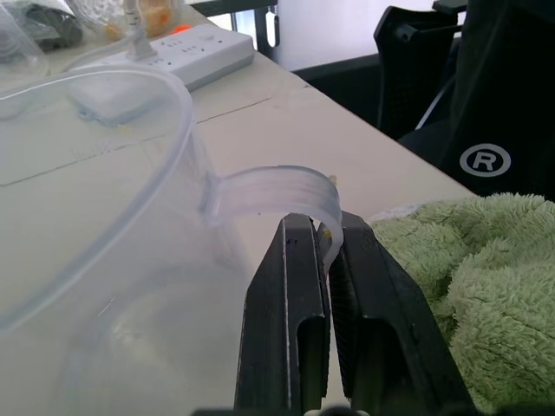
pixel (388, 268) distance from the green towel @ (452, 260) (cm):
8.9
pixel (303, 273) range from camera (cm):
6.5
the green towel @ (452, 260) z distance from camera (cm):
14.0
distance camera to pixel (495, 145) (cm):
34.8
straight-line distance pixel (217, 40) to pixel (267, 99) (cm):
10.7
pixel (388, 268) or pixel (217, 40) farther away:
pixel (217, 40)
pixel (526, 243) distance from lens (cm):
12.2
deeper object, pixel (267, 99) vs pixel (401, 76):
pixel (401, 76)
